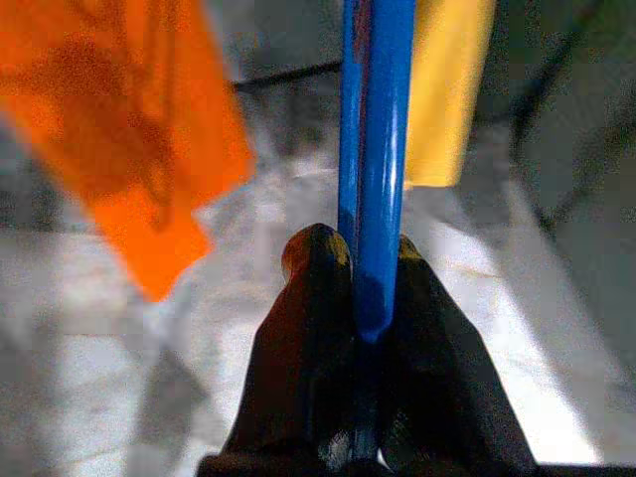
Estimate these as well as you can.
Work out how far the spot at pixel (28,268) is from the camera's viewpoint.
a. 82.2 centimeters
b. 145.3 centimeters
a
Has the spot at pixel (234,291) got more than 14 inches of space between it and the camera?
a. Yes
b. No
a
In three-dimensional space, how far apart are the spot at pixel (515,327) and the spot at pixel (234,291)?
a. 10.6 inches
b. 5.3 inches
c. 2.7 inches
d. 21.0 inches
d
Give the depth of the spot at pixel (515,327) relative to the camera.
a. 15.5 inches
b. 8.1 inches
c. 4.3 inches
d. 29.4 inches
d
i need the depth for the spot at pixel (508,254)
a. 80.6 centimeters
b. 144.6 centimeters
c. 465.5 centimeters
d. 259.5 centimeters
a
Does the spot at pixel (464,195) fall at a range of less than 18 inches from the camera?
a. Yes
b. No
b
